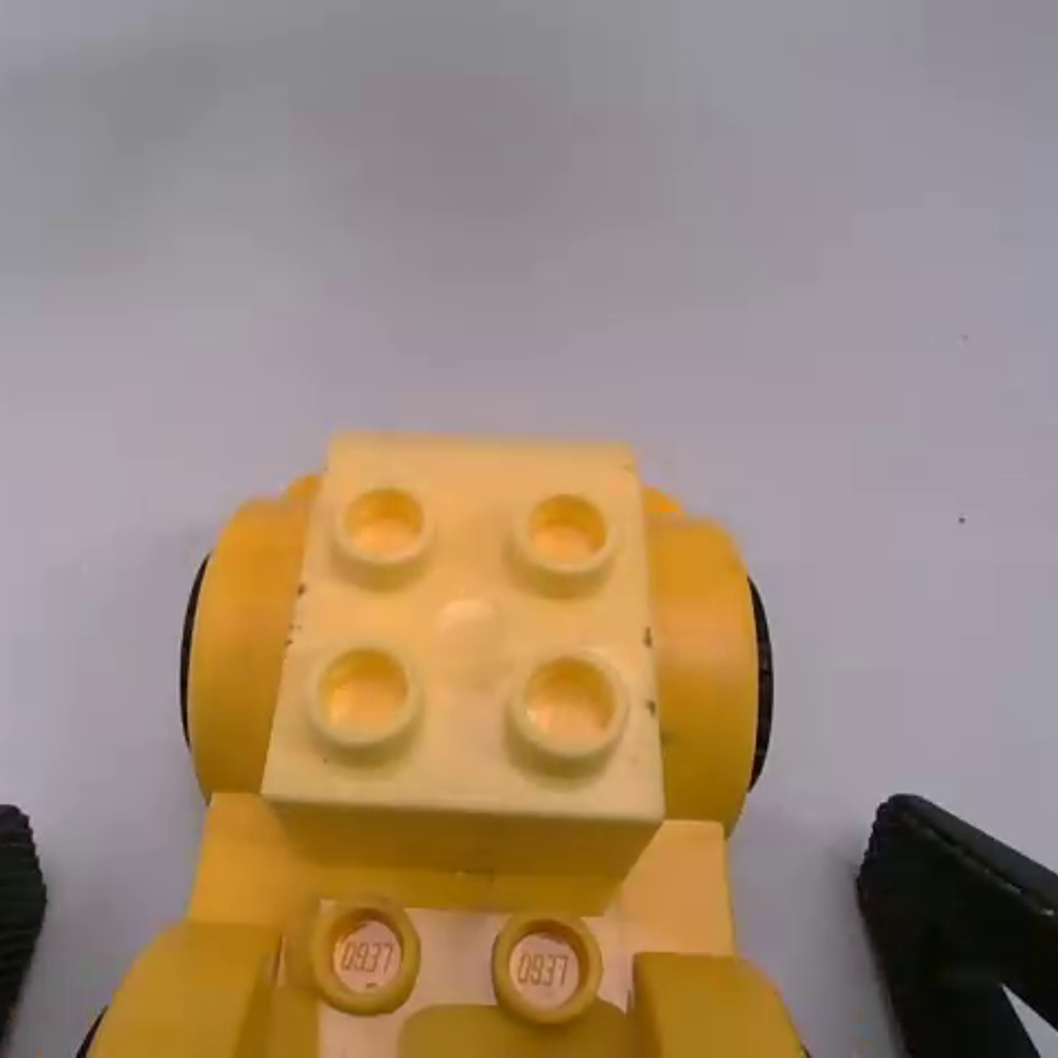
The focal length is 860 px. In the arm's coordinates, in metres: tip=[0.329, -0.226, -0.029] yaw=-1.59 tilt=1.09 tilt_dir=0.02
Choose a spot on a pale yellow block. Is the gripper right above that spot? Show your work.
Pale yellow block: at (463, 629)
Going straight down, the gripper lands at: (453, 849)
Error right in the image ≈ 0.004 m
Error up in the image ≈ 0.010 m
Image right, in the arm's axes = (cos(yaw), sin(yaw)) = (cos(-1.59), sin(-1.59)) = (-0.019, -1.000)
Image up, in the arm's axes = (-sin(yaw), cos(yaw)) = (1.000, -0.019)
Move = error right × image right + error up × image up = 0.004 × (-0.019, -1.000) + 0.010 × (1.000, -0.019) = (0.010, -0.004) m
New position = tip + move = (0.329, -0.226) + (0.010, -0.004) = (0.339, -0.230) m
Length of the move = √(0.010² + (-0.004)²) = 0.011 m
Lined up (within 0.02 m)? 0.011 < 0.02, so yes
